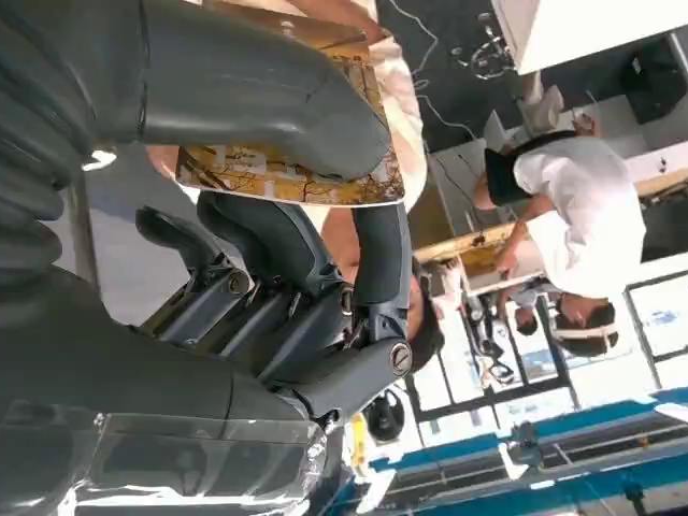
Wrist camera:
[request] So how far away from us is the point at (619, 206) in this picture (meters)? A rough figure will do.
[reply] Somewhere near 1.61 meters.
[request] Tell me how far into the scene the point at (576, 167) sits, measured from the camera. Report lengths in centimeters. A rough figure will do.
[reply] It's roughly 170 centimeters from the lens.
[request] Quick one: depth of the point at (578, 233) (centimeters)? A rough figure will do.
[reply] 164 centimeters.
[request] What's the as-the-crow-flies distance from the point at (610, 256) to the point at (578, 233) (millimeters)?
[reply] Roughly 134 millimeters in a straight line.
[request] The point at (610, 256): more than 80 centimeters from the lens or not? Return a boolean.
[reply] true
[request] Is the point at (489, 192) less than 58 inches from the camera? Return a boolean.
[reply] false
